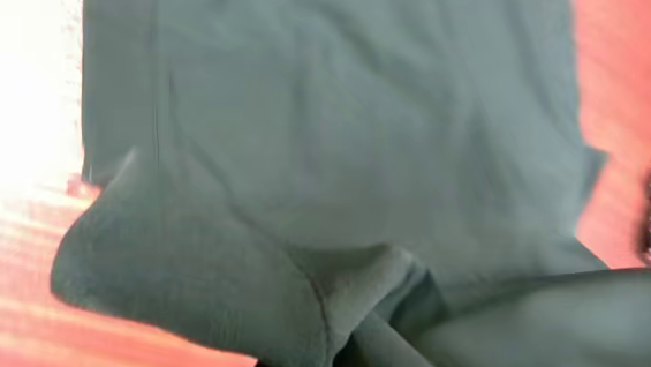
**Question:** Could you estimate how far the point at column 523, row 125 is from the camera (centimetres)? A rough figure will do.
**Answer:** 37 centimetres from the camera.

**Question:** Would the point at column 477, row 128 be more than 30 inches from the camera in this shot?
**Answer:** No

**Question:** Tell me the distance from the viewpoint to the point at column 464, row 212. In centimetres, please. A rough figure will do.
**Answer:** The camera is 33 centimetres from the point at column 464, row 212.

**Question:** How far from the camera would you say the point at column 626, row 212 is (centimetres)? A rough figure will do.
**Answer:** I'd estimate 44 centimetres.

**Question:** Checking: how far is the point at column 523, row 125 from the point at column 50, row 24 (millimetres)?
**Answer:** About 386 millimetres, straight-line.

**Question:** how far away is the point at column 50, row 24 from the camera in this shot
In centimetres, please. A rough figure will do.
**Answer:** It's about 21 centimetres away.

